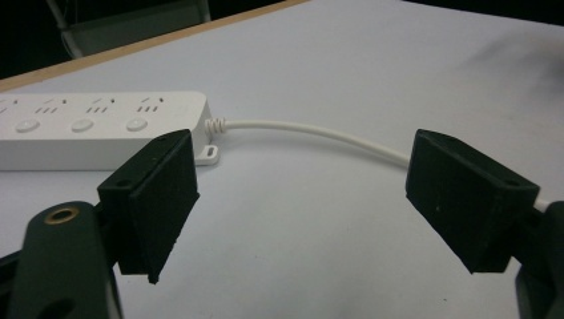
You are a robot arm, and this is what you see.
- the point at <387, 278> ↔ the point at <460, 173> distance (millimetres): 93
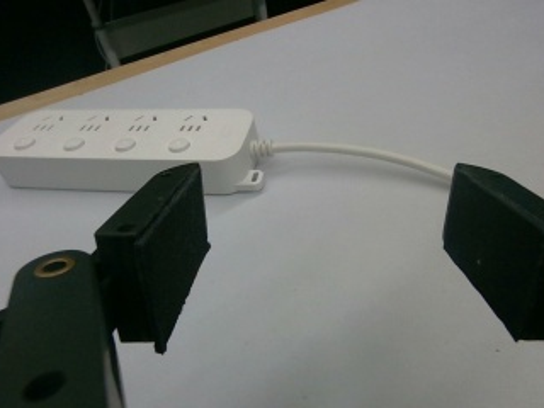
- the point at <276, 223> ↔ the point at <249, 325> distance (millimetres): 72
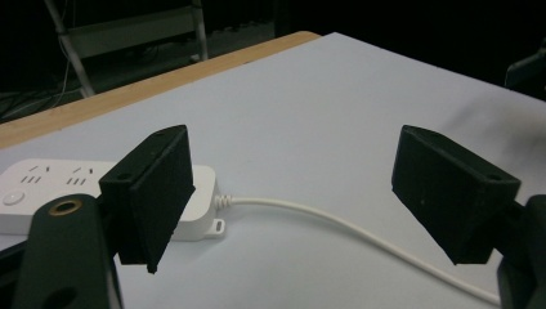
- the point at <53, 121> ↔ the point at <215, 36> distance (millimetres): 2486
